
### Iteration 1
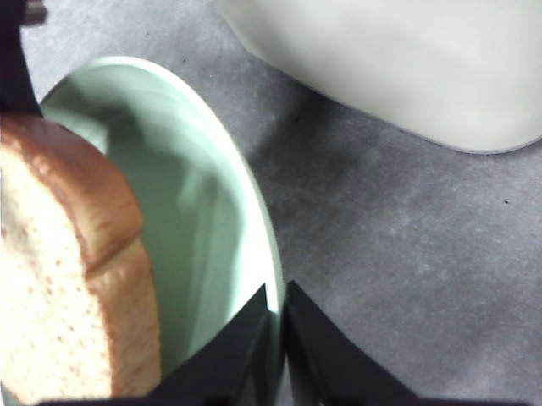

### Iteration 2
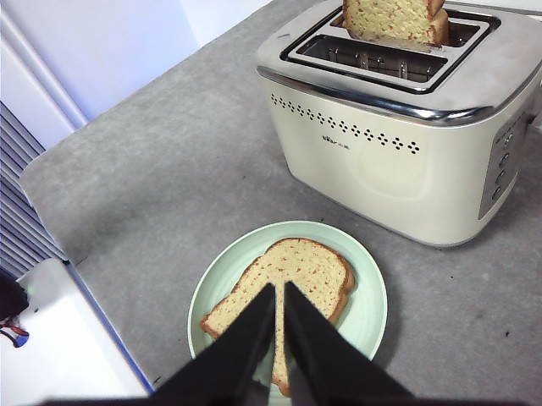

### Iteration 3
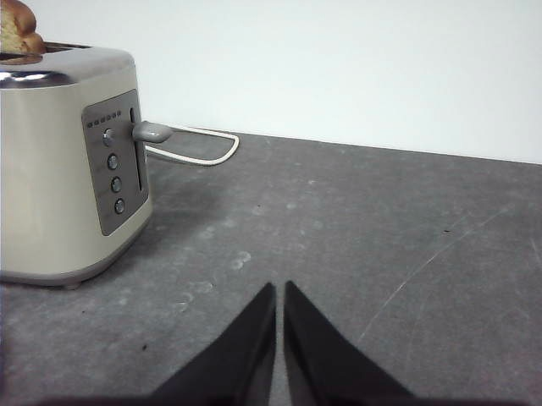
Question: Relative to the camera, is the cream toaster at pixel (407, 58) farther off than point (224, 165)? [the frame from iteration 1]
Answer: yes

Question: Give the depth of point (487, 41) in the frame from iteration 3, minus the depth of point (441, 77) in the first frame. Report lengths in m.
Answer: 0.440 m

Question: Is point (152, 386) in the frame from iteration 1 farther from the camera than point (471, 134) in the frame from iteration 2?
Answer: no

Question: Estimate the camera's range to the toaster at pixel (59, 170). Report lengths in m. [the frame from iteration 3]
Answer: around 0.278 m

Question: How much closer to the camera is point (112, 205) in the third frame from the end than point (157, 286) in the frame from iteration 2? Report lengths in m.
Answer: 0.329 m

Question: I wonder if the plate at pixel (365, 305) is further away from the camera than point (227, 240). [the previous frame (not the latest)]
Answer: no

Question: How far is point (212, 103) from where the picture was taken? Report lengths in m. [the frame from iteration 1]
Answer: around 0.341 m

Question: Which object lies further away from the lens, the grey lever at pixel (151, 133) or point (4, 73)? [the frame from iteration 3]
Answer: the grey lever at pixel (151, 133)

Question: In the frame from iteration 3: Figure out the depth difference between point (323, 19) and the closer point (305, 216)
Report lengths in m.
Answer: around 0.173 m

